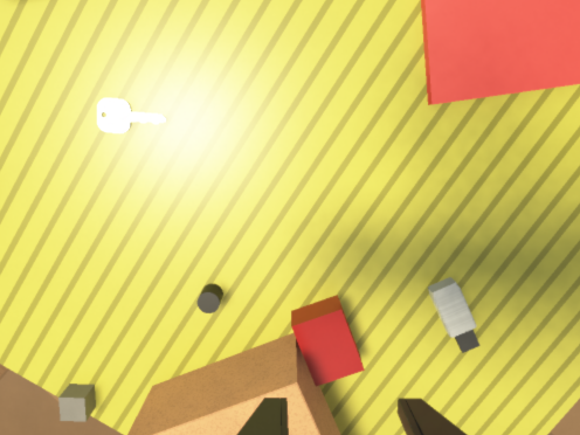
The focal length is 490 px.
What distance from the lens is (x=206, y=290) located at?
1.132 ft

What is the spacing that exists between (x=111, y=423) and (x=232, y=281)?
154 millimetres

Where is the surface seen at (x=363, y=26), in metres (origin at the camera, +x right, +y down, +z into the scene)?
(0.047, -0.124, 0.326)

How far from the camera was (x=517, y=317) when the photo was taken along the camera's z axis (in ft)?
1.199

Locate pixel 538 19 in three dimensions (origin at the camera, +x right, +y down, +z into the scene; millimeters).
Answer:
(154, -123, 316)

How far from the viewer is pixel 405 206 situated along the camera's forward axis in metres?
0.349

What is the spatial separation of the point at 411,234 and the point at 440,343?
0.087 meters

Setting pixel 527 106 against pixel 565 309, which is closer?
pixel 527 106

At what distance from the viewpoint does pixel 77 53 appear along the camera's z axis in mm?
329

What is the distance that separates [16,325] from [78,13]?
0.758 ft

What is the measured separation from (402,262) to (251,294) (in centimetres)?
11.1

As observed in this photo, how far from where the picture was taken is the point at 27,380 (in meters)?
0.376

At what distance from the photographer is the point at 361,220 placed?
13.83 inches

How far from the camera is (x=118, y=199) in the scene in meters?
0.348

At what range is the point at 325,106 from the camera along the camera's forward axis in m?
0.336

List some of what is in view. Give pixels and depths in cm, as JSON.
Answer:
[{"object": "box", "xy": [226, 402], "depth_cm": 30.6}, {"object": "block", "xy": [326, 340], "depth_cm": 33.8}, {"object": "plug", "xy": [454, 313], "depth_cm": 35.0}, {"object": "key", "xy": [122, 116], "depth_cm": 33.3}, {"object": "cube", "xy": [77, 402], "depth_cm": 35.8}, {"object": "cap", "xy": [209, 298], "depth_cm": 34.2}]
